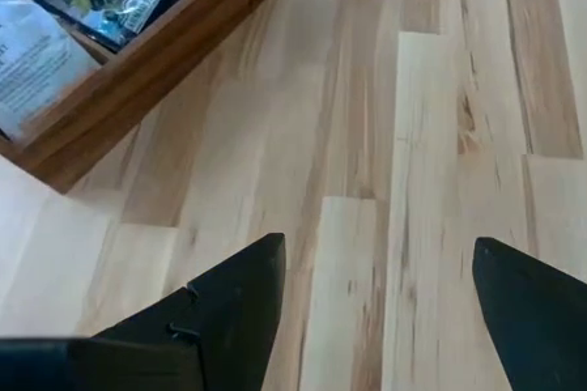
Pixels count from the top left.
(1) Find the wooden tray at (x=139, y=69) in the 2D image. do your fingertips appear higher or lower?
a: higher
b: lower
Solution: b
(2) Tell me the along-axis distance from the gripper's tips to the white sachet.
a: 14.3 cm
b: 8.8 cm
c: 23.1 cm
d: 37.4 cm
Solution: a
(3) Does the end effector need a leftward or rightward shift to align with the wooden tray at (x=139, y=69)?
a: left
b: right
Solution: a
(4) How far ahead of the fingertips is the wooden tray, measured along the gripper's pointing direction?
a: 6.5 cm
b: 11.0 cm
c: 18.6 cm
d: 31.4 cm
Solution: c
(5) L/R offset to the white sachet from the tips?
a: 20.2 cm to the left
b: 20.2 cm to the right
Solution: a
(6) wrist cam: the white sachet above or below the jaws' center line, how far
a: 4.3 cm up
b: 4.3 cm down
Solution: a
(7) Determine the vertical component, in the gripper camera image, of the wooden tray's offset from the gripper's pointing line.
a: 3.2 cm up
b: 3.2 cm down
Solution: a
